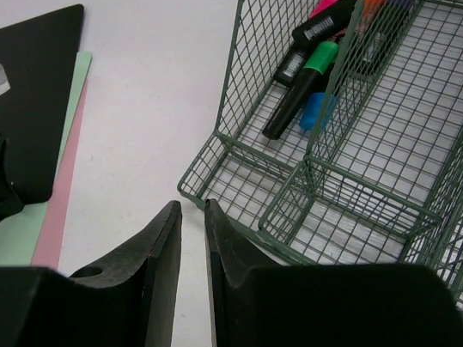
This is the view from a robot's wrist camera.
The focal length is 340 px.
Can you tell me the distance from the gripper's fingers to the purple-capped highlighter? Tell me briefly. Close to 285 mm.
